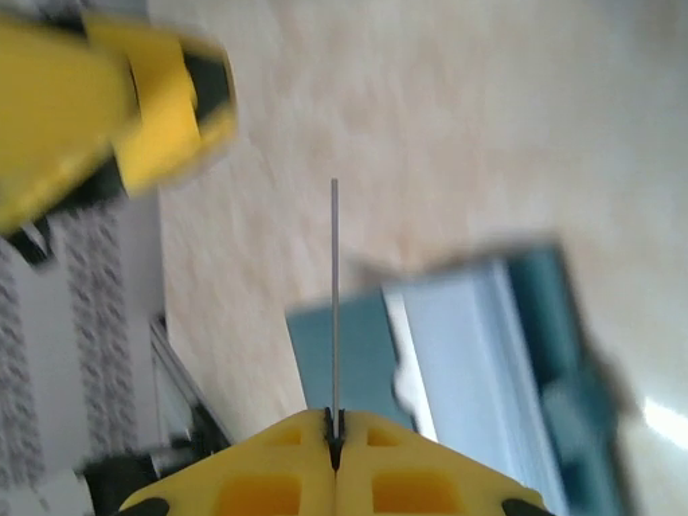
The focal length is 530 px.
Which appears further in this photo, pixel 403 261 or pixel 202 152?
pixel 403 261

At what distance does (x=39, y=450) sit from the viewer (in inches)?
29.82

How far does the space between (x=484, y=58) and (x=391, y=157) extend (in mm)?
70

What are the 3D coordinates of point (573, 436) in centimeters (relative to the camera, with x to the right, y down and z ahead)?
(7.6, 5.9, 17.8)

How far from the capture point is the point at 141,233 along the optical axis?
74.5 cm

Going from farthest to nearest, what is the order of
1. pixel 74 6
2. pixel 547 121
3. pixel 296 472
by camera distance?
pixel 74 6 → pixel 547 121 → pixel 296 472

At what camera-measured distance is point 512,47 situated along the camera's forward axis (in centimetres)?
19.0

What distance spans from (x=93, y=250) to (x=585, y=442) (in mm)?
690

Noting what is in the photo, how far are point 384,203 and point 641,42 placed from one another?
13.8cm

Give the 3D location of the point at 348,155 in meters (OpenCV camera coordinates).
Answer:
(0.002, -0.056, 0.289)

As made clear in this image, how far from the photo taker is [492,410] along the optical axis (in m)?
0.216

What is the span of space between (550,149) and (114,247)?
673mm

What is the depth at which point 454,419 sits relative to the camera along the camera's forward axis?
243mm

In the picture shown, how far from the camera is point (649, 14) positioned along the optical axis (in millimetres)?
150

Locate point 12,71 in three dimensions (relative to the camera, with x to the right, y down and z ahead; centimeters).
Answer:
(-6.9, -3.9, 10.7)

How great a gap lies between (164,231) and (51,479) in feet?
0.975

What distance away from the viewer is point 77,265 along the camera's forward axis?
0.711 metres

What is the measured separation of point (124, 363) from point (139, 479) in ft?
1.091

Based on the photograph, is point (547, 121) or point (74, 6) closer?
point (547, 121)

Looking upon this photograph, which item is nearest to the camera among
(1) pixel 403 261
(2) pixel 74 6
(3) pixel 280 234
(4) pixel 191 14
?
(1) pixel 403 261

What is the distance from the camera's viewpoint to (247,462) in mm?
73

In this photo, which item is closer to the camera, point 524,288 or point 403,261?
point 524,288

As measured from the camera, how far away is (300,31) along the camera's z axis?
12.22 inches
